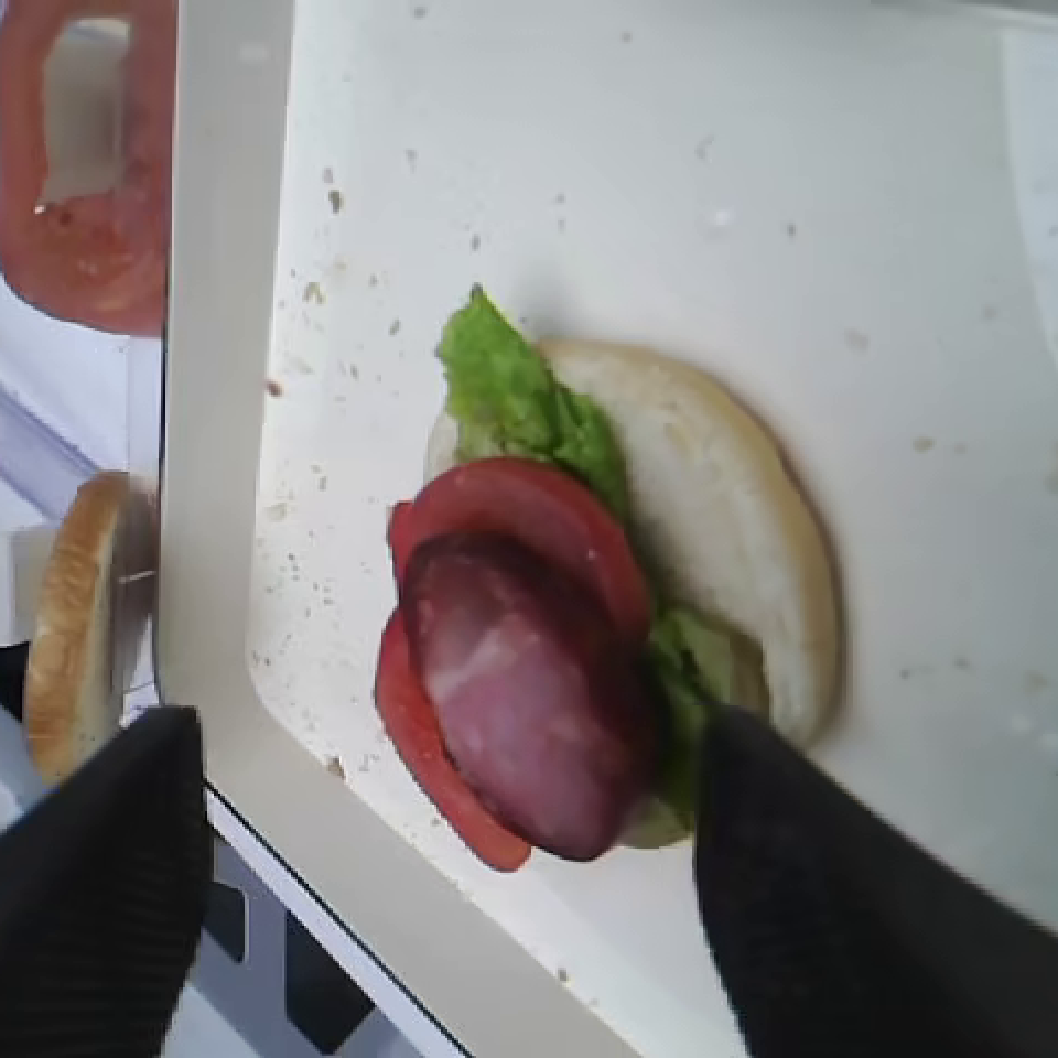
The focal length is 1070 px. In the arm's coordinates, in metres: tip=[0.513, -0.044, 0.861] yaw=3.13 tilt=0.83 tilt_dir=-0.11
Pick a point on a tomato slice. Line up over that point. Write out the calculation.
Tomato slice: pixel (411, 721)
Where the gripper would land: (796, 616)
Error right in the picture ≈ -0.073 m
Error up in the picture ≈ -0.043 m
Picture right, in the arm's axes = (cos(yaw), sin(yaw)) = (cos(3.13), sin(3.13)) = (-1.000, 0.012)
Picture up, in the arm's axes = (-sin(yaw), cos(yaw)) = (-0.012, -1.000)
Move = error right * picture right + error up * picture up = -0.073 * (-1.000, 0.012) + (-0.043) * (-0.012, -1.000) = (0.074, 0.042) m
Goal = tip + move = (0.513, -0.044) + (0.074, 0.042) = (0.587, -0.002) m
Distance to move = sqrt(0.074^2 + 0.042^2) = 0.085 m
Already lined up (within 0.02 m)? 0.085 >= 0.02, so no
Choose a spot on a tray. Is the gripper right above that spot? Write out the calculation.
Tray: pixel (763, 192)
Where the gripper would land: (796, 616)
Error right in the picture ≈ -0.019 m
Error up in the picture ≈ 0.062 m
Picture right, in the arm's axes = (cos(yaw), sin(yaw)) = (cos(3.13), sin(3.13)) = (-1.000, 0.012)
Picture up, in the arm's axes = (-sin(yaw), cos(yaw)) = (-0.012, -1.000)
Move = error right * picture right + error up * picture up = -0.019 * (-1.000, 0.012) + 0.062 * (-0.012, -1.000) = (0.018, -0.062) m
Goal = tip + move = (0.513, -0.044) + (0.018, -0.062) = (0.531, -0.106) m
Distance to move = sqrt(0.018^2 + (-0.062)^2) = 0.065 m
Lined up (within 0.02 m)? 0.065 >= 0.02, so no
